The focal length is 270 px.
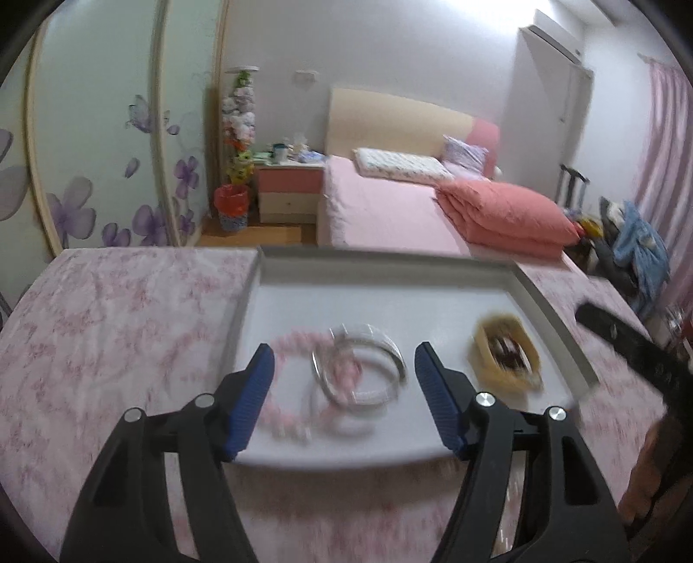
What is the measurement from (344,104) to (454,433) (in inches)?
80.86

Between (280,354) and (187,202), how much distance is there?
1.667 meters

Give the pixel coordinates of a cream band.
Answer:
(507, 355)

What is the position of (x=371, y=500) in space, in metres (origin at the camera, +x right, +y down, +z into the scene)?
(0.016, 0.133, 0.122)

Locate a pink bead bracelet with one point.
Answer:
(290, 347)

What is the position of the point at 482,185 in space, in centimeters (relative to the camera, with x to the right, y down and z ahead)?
(66.5, -47.4, 111.6)

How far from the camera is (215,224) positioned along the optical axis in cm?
180.0

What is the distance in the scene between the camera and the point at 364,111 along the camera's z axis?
1664 millimetres

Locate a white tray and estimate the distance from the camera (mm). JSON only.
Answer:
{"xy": [381, 299], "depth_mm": 268}

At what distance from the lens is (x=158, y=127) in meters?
0.900

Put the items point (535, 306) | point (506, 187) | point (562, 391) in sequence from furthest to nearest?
1. point (506, 187)
2. point (535, 306)
3. point (562, 391)

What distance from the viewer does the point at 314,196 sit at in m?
1.756

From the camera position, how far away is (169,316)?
0.700ft

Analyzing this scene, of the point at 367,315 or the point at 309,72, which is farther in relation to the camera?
the point at 309,72

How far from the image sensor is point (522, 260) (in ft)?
3.470

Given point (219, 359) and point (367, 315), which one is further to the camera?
point (367, 315)

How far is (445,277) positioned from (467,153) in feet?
6.542

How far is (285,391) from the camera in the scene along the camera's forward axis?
0.576ft

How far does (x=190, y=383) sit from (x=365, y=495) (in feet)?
0.482

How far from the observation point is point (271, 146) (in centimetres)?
179.1
